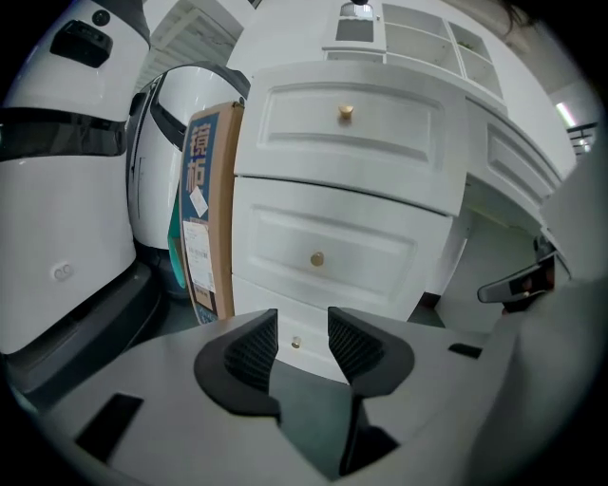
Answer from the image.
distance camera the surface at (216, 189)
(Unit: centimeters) ~24.5 centimeters
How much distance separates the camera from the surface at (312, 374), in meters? ~0.337 meters
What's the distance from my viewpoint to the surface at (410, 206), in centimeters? ~17.1 centimeters
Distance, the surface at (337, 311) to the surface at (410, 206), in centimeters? ~17.5 centimeters
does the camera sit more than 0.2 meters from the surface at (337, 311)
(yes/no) No
